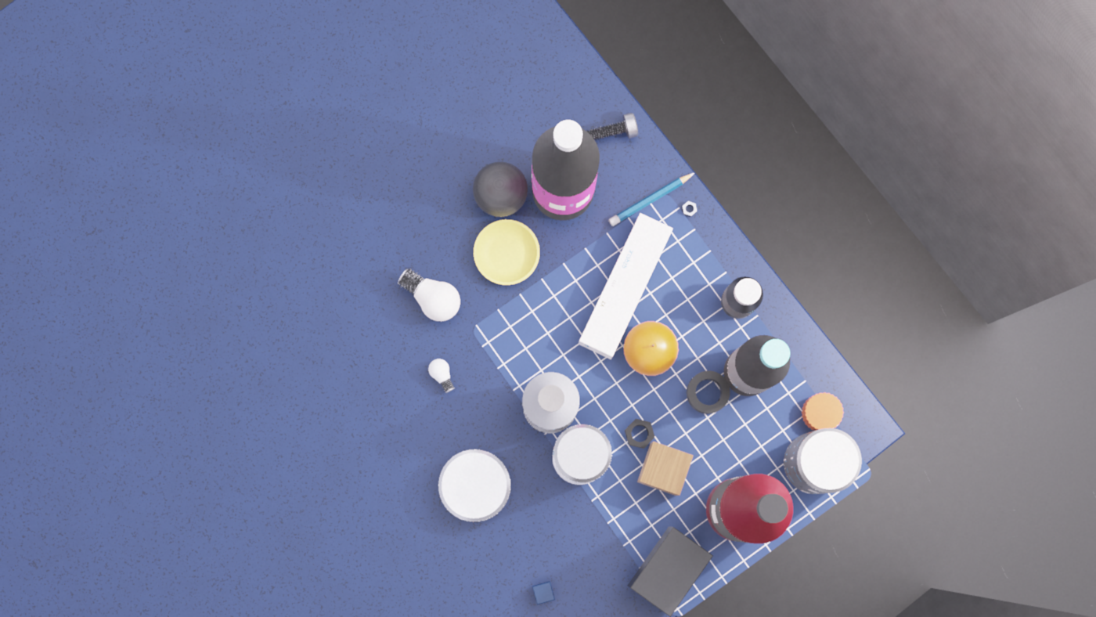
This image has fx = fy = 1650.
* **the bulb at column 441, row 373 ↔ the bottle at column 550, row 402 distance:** 0.18 m
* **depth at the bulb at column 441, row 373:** 1.98 m
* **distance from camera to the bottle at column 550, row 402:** 1.86 m
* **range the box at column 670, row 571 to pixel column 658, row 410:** 0.20 m
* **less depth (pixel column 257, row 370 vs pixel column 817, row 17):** Pixel column 257, row 370
